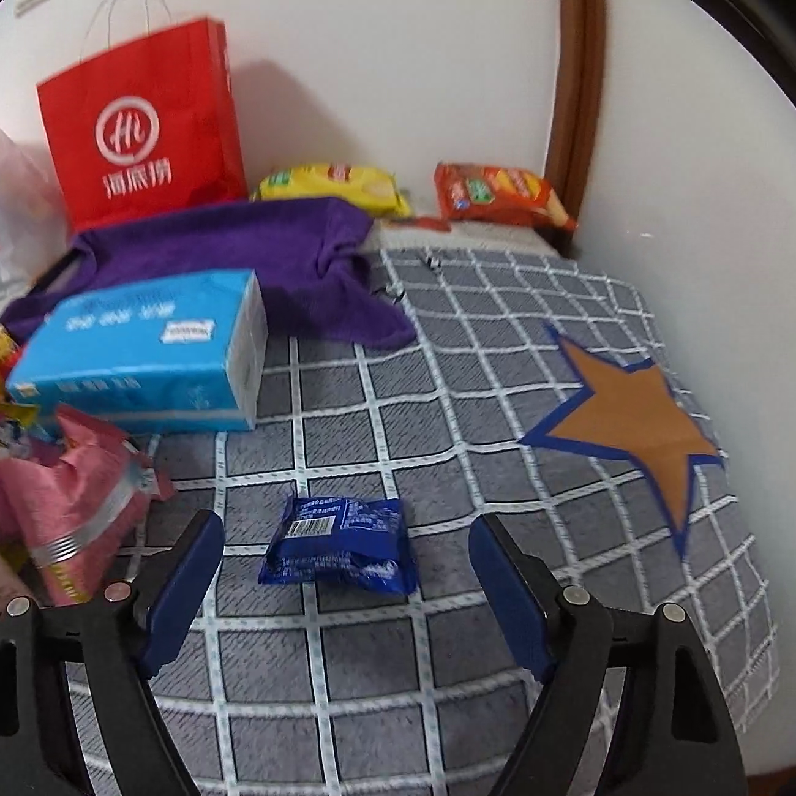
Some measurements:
If you measured the blue pouch with a tape, what would you get along its longest side? Tell me briefly. Around 2 inches long.
Where along the depth axis is the tissue pack, counting from the camera? Tell me briefly. Around 6 inches.
Tell me which of the purple cloth and the checked blanket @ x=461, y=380 is more distant from the lens. Answer in a sentence. The purple cloth, it's more distant.
How far is the checked blanket located from the tissue pack @ x=142, y=349? Tell me briefly. Just about 7 inches.
